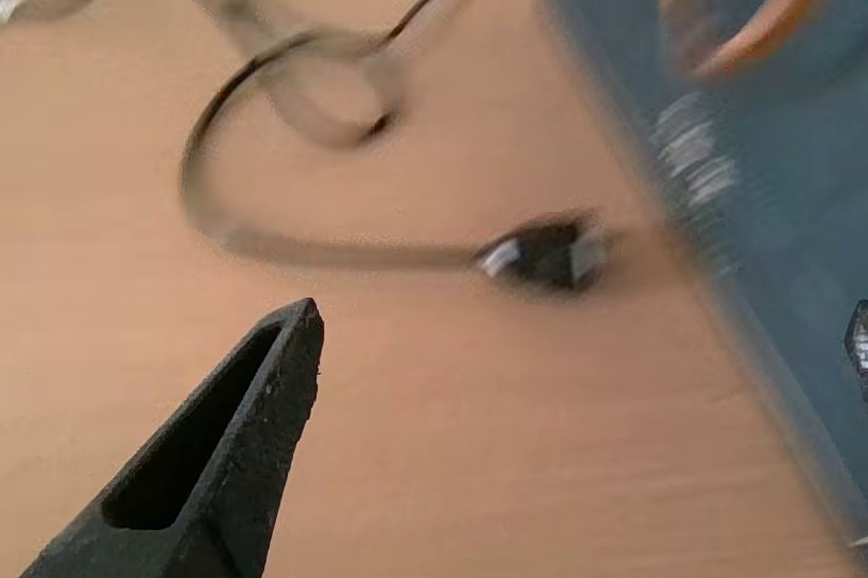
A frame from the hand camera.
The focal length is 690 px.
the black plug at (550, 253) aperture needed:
0.03 m
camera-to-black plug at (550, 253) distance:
0.28 m
